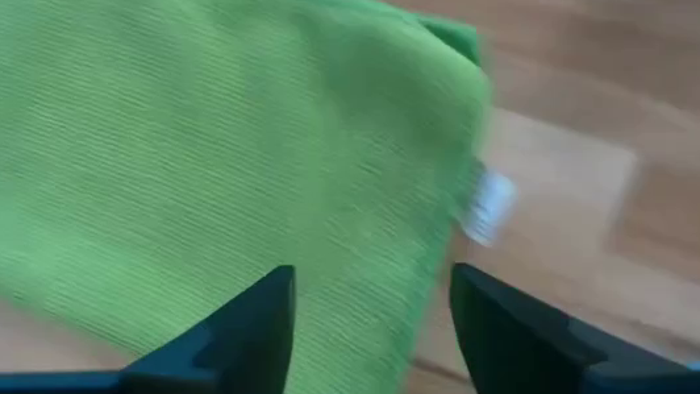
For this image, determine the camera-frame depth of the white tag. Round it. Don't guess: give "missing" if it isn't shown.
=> 0.14 metres
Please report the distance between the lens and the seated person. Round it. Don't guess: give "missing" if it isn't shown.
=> missing
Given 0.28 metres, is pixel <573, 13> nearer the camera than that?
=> Yes
